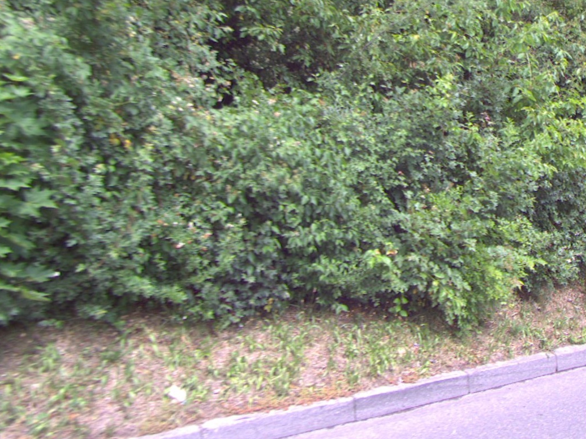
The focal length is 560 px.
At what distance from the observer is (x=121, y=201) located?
3.64m

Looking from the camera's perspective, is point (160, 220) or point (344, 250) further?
point (344, 250)

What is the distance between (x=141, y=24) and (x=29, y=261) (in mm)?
1546

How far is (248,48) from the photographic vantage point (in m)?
5.26

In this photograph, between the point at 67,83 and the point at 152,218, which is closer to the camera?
the point at 67,83

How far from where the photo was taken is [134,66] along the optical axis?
11.8 ft

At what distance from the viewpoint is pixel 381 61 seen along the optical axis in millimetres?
5140

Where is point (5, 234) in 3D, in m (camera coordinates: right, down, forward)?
(-1.55, 0.07, 3.33)

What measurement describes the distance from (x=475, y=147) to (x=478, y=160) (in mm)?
165

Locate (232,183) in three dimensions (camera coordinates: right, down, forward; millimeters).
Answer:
(-386, -233, 3798)

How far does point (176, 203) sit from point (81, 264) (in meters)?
0.72

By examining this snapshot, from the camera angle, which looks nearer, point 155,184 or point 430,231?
point 155,184

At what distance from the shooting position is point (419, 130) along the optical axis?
487 cm

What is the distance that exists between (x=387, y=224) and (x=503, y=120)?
1.65 m

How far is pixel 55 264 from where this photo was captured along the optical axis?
366 centimetres

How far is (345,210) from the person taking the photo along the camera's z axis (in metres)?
4.32

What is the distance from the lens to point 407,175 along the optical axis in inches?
186

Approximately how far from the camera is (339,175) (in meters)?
4.13

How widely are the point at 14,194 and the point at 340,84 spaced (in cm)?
268

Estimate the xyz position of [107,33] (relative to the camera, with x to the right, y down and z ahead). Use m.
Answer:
(-1.11, -1.10, 3.56)

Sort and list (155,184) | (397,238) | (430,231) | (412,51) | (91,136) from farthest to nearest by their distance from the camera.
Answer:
1. (412,51)
2. (397,238)
3. (430,231)
4. (155,184)
5. (91,136)

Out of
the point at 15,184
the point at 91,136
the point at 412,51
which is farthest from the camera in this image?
the point at 412,51

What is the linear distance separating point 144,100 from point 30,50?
68cm
